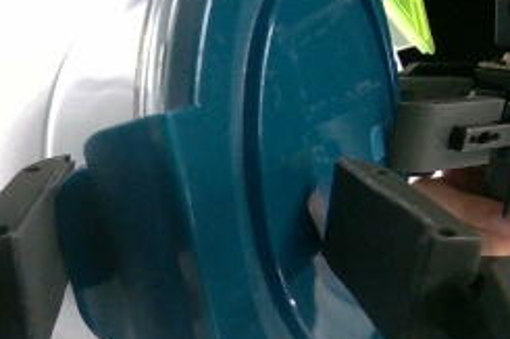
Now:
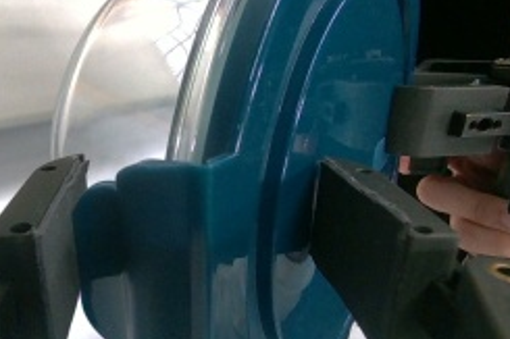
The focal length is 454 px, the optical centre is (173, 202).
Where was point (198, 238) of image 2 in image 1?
moved
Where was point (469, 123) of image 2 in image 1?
moved
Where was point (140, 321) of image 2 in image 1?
on the gripper
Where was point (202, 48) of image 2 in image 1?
moved
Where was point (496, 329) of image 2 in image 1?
on the gripper
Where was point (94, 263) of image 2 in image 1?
on the gripper
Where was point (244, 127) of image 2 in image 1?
moved
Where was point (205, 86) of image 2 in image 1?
moved
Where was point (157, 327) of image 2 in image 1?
on the gripper
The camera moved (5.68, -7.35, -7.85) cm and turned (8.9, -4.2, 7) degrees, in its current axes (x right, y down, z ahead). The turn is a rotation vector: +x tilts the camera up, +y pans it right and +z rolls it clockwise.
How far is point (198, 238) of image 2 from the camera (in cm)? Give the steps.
Match in image 1: it moved, so can't triangulate
Estimated depth ≈ 8.3 cm
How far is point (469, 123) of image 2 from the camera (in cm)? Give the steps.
Match in image 1: it moved, so can't triangulate
Estimated depth ≈ 16.0 cm
